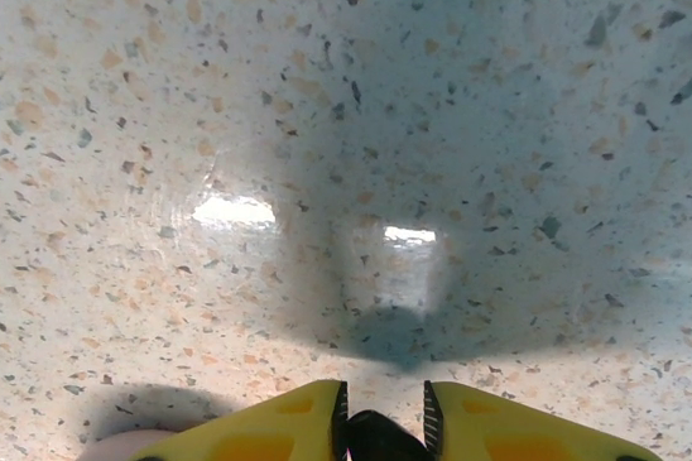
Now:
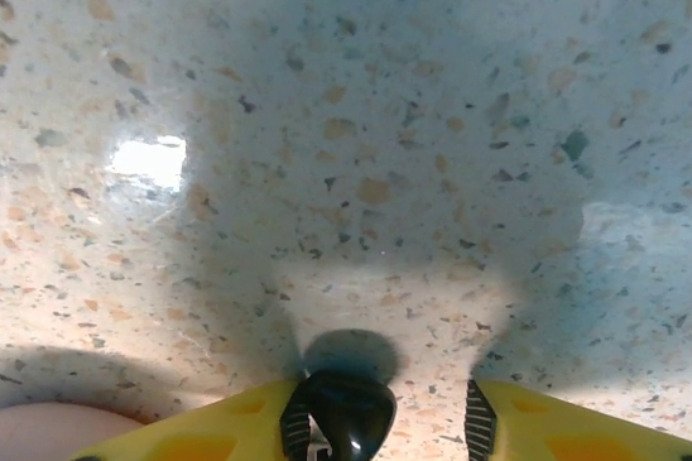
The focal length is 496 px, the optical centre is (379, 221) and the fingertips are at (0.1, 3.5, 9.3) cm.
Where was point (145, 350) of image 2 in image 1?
[226, 388]
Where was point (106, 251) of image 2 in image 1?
[201, 311]
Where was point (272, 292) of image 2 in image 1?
[323, 342]
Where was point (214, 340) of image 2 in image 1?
[279, 380]
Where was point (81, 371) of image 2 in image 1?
[177, 405]
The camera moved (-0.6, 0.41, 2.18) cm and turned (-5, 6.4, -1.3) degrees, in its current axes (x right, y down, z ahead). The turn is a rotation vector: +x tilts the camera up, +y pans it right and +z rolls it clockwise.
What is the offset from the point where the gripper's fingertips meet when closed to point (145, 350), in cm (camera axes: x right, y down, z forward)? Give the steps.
Same point in image 1: (226, 388)
Lens distortion: small
Corrected for the turn = (226, 388) rotated by (5, -6.4, 1.3) degrees = (164, 343)
Disparity in x = 164 - 145 = 19 px
Pixels from centre = 164 - 379 = -215 px
Depth = (focal length × move right - pixels from centre × move ahead) / disparity = (496 × (-0.6) - (-215) × 2.18) / 19 = (-297.6 - (-468.7)) / 19 = 171.1 / 19 = 9.0 cm
Right of the camera = (x - centre x) × depth / focal length = (145 - 379) × 9.0 / 496 = -4.2 cm
Down from the camera = (y - centre y) × depth / focal length = (350 - 221) × 9.0 / 496 = 2.3 cm
Offset = (right, down, depth) - fingertips = (-4.2, 2.3, 9.0) - (0.1, 3.5, 9.3) = (-4.3, -1.2, -0.3) cm
Between the fingers? maybe
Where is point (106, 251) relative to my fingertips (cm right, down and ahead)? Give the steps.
Same point in image 1: (201, 311)
Lens distortion: small
Corrected for the turn = (201, 311) rotated by (5, -6.4, 1.3) degrees = (137, 265)
Disparity in x = 137 - 106 = 31 px
Pixels from centre = 137 - 379 = -242 px
Depth = (focal length × move right - pixels from centre × move ahead) / disparity = (496 × (-0.6) - (-242) × 2.18) / 31 = (-297.6 - (-527.56)) / 31 = 229.96 / 31 = 7.4 cm
Right of the camera = (x - centre x) × depth / focal length = (106 - 379) × 7.4 / 496 = -4.1 cm
Down from the camera = (y - centre y) × depth / focal length = (251 - 221) × 7.4 / 496 = 0.4 cm
Offset = (right, down, depth) - fingertips = (-4.1, 0.4, 7.4) - (0.1, 3.5, 9.3) = (-4.2, -3.1, -1.9) cm
Between the fingers? no
